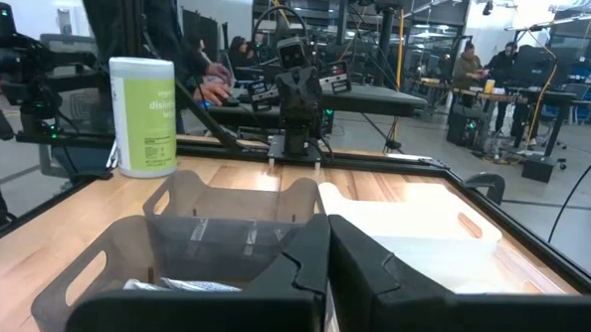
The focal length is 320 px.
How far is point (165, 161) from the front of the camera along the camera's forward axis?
2.086 feet

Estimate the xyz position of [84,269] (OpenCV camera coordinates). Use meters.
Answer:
(-0.174, 0.086, 0.264)

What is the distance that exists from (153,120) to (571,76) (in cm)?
604.9

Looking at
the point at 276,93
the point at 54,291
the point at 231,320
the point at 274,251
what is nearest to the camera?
the point at 231,320

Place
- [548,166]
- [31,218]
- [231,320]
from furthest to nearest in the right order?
[548,166] → [31,218] → [231,320]

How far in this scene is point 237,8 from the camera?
493.6 centimetres

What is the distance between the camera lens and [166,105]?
60.3cm

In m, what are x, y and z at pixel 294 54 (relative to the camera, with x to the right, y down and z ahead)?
(-0.003, -0.196, 0.567)

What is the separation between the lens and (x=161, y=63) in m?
0.584

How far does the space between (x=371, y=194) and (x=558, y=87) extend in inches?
199.03

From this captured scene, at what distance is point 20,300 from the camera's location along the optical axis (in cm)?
31.5

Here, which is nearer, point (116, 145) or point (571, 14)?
point (116, 145)

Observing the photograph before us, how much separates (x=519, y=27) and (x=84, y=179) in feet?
19.547

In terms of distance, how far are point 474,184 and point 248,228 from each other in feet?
1.863

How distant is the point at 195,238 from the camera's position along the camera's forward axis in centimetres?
33.4

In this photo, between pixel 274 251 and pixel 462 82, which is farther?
pixel 462 82

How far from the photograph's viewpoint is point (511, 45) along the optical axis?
439.8 centimetres

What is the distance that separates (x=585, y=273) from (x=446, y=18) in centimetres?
548.0

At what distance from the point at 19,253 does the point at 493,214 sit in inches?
28.45

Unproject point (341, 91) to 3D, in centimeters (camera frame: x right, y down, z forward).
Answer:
(8.4, -13.4, 58.6)

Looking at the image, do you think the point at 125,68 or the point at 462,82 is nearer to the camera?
the point at 125,68

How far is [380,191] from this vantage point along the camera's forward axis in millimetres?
673

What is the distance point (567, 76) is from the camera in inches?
165.19
